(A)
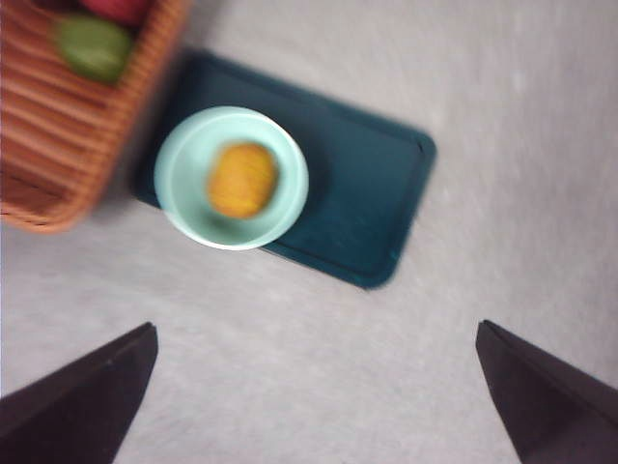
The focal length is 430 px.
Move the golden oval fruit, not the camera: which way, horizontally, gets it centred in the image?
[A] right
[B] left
A
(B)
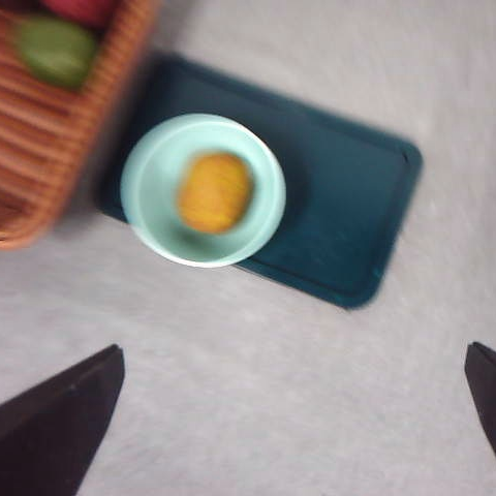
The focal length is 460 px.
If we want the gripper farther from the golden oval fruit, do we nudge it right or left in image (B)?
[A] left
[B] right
B
